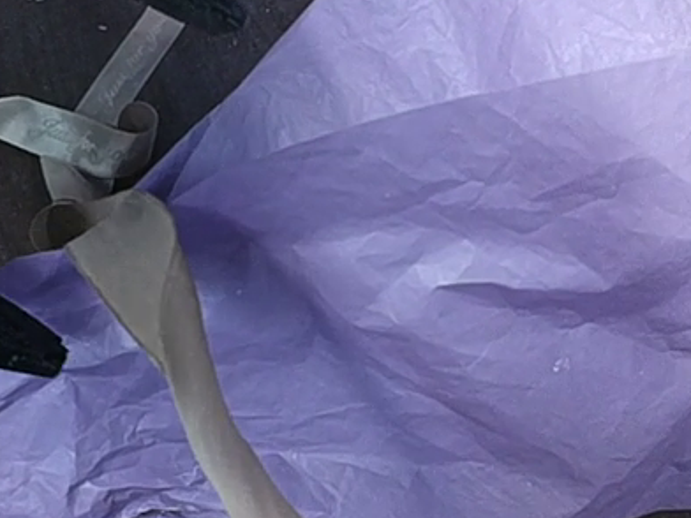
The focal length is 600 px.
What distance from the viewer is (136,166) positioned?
0.267m

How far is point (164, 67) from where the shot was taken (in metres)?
0.293

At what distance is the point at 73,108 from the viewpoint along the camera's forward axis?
27.8 centimetres

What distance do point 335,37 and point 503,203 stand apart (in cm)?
10.5

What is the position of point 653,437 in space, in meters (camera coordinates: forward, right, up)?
(0.172, 0.101, -0.057)

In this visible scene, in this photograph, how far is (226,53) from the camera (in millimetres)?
302

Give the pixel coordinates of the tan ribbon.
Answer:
[163, 302]

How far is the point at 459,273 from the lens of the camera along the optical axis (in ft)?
0.492

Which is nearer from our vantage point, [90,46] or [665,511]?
[665,511]

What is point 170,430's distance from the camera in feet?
0.573

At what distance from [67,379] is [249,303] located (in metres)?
0.062

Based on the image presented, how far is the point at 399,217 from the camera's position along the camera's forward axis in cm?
14.9

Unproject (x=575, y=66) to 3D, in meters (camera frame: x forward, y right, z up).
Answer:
(0.151, 0.064, 0.052)

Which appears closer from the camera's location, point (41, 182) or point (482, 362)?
point (482, 362)

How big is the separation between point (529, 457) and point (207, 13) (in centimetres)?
15.9

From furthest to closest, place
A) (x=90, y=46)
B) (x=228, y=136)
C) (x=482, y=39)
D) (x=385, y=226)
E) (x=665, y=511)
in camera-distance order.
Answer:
(x=90, y=46) → (x=665, y=511) → (x=228, y=136) → (x=482, y=39) → (x=385, y=226)

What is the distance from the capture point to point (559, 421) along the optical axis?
0.556 feet

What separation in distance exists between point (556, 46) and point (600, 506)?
0.156 meters
